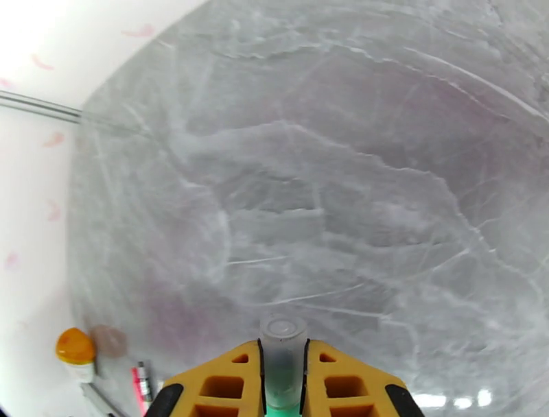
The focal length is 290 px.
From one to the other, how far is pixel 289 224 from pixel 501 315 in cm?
18.2

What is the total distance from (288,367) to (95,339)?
56.6 cm

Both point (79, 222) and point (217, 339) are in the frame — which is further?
point (79, 222)

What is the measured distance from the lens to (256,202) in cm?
25.5

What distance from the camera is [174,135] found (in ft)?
1.075

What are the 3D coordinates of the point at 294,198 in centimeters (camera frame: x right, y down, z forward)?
(1.0, -0.9, 23.5)

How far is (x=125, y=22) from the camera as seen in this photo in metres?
0.347

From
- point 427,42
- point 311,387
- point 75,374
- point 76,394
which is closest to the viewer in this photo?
point 311,387

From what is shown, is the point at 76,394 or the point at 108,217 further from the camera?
the point at 76,394

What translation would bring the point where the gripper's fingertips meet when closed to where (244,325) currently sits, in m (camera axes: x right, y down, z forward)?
(-0.037, 0.057, 0.162)

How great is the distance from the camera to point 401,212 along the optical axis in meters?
0.190

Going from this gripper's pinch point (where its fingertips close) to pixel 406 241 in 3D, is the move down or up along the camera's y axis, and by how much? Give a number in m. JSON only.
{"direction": "up", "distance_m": 0.027}

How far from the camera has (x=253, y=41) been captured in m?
0.277

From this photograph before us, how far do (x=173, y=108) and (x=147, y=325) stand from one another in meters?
0.288

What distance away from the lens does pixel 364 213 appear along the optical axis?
20.5 centimetres

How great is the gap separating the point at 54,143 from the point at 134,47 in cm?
38.7

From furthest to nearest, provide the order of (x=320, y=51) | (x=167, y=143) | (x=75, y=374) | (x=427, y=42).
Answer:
(x=75, y=374), (x=167, y=143), (x=320, y=51), (x=427, y=42)

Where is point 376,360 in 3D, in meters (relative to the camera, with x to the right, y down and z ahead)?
(0.070, 0.112, 0.188)

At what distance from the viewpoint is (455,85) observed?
0.171m

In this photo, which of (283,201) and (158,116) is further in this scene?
(158,116)

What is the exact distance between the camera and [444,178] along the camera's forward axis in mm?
176

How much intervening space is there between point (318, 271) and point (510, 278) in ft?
0.483

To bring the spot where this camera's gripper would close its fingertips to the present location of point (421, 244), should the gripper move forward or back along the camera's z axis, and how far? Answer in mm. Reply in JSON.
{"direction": "forward", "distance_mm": 91}

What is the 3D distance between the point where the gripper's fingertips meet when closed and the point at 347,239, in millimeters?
131

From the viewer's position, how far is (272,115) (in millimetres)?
254

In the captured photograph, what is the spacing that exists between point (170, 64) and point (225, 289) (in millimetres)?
319

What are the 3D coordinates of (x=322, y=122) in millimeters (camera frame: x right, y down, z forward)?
(32, -71, 228)
